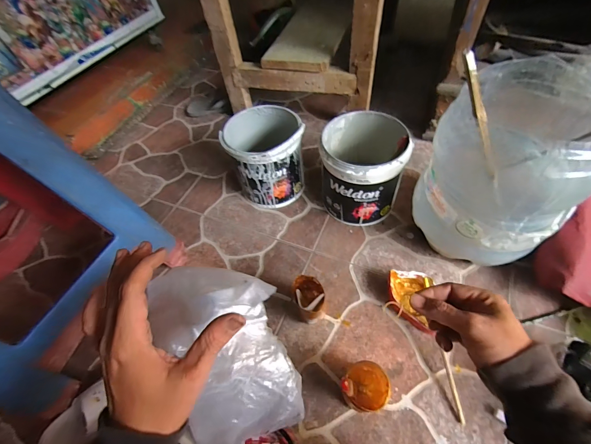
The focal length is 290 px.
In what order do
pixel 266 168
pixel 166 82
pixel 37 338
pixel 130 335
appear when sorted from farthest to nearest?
pixel 166 82
pixel 266 168
pixel 37 338
pixel 130 335

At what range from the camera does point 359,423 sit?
46.8 centimetres

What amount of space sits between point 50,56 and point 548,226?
1344mm

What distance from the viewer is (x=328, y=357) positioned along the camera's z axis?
1.733 ft

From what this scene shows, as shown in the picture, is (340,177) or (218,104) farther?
(218,104)

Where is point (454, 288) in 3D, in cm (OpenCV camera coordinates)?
(17.3, 7.2, 30.9)

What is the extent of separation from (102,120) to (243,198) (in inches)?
25.12

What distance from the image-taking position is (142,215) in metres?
0.56

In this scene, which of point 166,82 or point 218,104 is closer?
point 218,104

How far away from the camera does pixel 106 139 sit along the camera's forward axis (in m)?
1.00

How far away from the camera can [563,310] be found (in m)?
0.54

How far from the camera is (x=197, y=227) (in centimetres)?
74.5

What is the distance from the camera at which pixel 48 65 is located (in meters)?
0.88

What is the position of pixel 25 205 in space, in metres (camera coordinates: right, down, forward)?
(-0.604, -0.037, 0.639)

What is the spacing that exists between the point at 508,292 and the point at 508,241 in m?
0.16

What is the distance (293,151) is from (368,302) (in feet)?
1.19

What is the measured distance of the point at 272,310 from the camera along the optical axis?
0.59 metres

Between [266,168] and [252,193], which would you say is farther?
[252,193]

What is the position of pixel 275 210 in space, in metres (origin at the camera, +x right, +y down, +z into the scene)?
(-0.052, -0.030, 0.746)

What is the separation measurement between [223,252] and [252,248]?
7.0 centimetres

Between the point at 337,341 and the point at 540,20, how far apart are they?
130.9 cm

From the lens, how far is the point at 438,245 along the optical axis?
1.907ft

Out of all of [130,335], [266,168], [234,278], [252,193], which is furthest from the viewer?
[252,193]
